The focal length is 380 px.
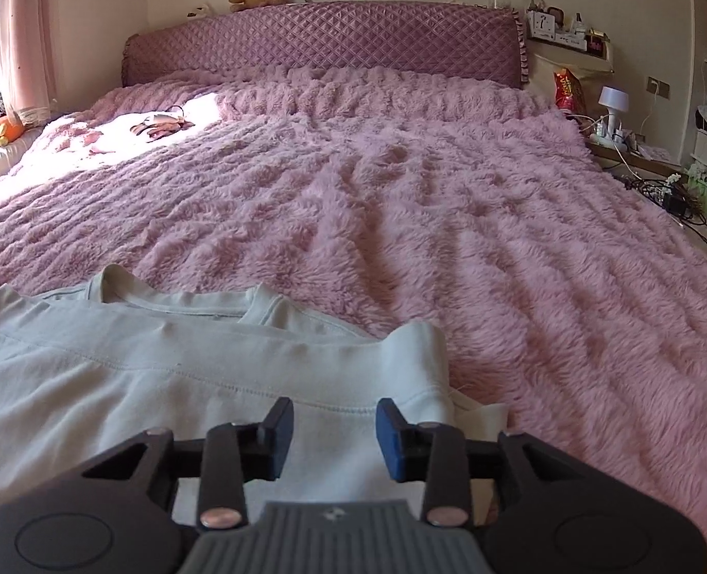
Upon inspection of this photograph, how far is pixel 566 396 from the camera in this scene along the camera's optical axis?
20.6 cm

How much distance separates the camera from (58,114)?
121.5cm

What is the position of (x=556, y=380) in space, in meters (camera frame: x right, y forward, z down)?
(0.131, 0.218, 0.057)

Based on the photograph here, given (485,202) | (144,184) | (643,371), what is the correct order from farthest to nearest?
(144,184) → (485,202) → (643,371)

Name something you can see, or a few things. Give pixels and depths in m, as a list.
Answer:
- red snack bag (567, 90): 1.252 m
- small crumpled pinkish garment (158, 123): 1.088 m
- stitched hem (250, 390): 0.213 m
- small white lamp (616, 105): 0.916 m
- round neckline (176, 303): 0.293 m
- quilted mauve headboard (325, 46): 1.497 m

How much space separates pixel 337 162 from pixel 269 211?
219 mm

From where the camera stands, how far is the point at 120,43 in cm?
153.5

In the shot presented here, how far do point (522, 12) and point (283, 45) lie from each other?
1147mm

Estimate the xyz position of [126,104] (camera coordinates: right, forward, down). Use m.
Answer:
(-0.949, 1.313, -0.803)

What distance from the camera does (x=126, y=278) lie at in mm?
319

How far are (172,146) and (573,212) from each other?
933mm

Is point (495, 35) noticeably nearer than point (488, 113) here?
No

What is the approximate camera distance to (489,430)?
18.5cm

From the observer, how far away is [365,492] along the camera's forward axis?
0.511 ft

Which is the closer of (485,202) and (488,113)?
(485,202)

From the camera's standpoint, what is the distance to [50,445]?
0.164 m

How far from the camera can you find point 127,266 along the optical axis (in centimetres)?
36.5

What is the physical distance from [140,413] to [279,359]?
94mm
